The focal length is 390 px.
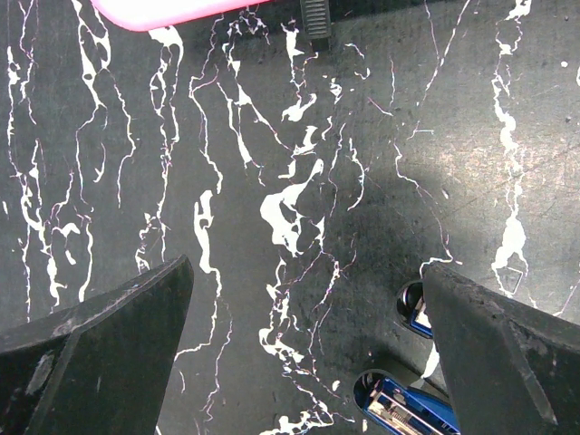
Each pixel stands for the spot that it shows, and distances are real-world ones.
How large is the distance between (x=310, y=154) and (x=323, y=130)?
0.015 m

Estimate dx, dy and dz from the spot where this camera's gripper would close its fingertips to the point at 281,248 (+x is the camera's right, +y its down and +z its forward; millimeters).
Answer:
(-11, 0, 87)

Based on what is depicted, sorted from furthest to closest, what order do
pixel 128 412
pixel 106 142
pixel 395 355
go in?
pixel 106 142
pixel 395 355
pixel 128 412

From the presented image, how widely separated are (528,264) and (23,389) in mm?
210

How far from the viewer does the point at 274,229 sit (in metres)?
0.237

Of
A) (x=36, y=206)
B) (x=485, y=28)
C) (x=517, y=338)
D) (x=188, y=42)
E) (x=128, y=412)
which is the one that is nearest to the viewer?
(x=517, y=338)

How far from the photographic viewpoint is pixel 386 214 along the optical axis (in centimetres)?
21.5

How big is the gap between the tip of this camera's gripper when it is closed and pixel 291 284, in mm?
89

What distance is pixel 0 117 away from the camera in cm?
29.9

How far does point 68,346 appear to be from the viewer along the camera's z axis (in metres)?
0.078

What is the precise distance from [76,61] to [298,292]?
0.712 ft

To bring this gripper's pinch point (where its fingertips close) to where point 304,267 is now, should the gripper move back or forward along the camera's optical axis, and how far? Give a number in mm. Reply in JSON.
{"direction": "forward", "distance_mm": 83}

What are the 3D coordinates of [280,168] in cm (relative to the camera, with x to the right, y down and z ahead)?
(-0.5, -2.9, 23.3)

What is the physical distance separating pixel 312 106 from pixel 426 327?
0.455ft

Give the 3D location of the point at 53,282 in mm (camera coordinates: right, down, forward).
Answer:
(-173, 48, 294)

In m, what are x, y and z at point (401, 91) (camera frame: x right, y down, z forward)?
(0.060, -0.068, 0.208)

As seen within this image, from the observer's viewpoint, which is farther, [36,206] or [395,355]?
[36,206]

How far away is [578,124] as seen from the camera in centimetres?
18.2

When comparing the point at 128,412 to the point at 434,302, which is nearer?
the point at 128,412

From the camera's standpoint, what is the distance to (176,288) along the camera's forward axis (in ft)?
0.446

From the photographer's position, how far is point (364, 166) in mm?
217

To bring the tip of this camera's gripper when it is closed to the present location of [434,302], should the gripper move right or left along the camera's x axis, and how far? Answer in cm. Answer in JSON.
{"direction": "right", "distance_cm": 4.5}

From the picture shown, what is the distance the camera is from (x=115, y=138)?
26.8 cm

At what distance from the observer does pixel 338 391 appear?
0.231 meters

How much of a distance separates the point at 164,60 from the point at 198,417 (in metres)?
0.235

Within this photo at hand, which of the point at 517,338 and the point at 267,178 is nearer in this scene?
the point at 517,338

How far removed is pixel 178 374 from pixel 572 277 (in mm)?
243
